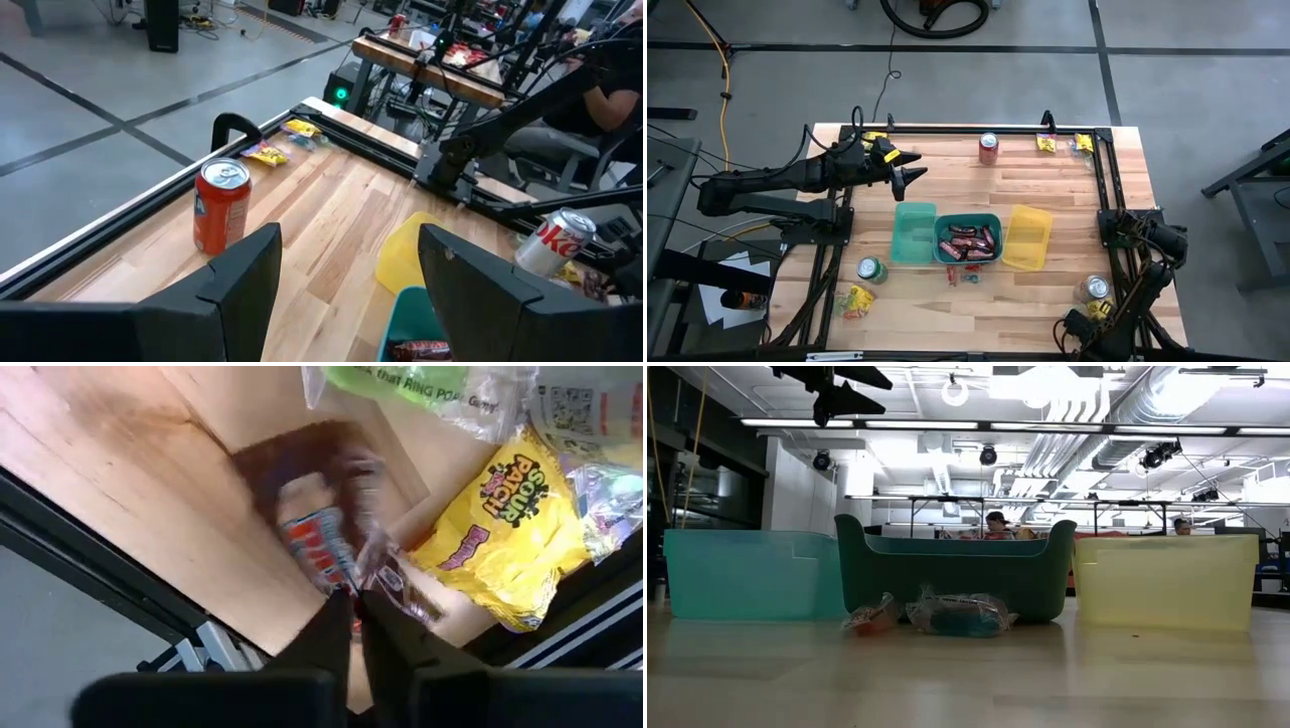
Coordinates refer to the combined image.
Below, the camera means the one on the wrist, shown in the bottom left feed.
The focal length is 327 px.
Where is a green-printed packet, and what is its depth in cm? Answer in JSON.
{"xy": [422, 384], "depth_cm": 9.2}
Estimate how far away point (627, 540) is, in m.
0.151
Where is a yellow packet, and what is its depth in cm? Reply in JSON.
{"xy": [503, 542], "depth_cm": 12.3}
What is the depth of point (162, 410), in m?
0.091
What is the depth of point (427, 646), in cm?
6.7
